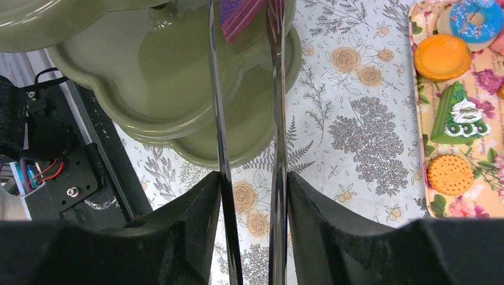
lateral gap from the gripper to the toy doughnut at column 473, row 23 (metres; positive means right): +0.269
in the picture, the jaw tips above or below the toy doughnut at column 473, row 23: below
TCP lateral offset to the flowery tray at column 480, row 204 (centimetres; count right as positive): +26.7
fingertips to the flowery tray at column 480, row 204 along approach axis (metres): 0.057
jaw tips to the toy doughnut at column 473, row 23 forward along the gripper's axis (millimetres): 234
